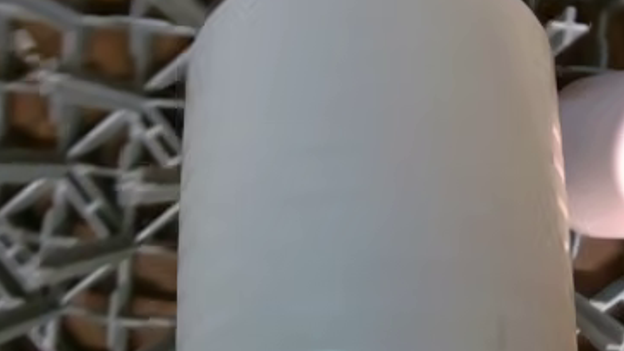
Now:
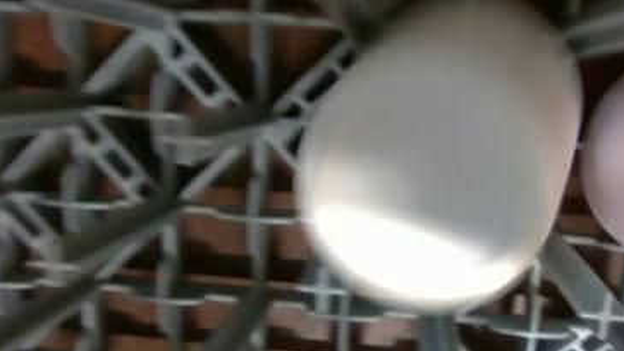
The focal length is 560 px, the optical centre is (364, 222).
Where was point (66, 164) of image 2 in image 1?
[123, 144]
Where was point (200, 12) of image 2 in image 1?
hidden
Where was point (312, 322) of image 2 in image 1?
hidden
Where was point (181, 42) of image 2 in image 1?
hidden
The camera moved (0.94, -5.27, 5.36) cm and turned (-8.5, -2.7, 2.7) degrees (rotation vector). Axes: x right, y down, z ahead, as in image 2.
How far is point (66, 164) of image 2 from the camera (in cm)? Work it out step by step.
Match in image 1: (123, 144)
Lens distortion: small
Without the rotation = (123, 144) rotated by (8.5, 2.7, -2.7) degrees = (142, 70)
Shift in y = 70 − 164 = -94 px
Pixels from centre = 70 − 222 = -152 px
Depth = (focal length × move down − pixels from centre × move ahead) ÷ shift = (560 × (-5.27) − (-152) × 5.36) ÷ (-94) = (-2951.2 − (-814.72)) ÷ (-94) = -2136.48 ÷ (-94) = 22.7 cm
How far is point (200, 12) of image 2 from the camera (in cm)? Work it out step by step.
Match in image 1: hidden, so can't triangulate
Estimated depth ≈ 20.8 cm
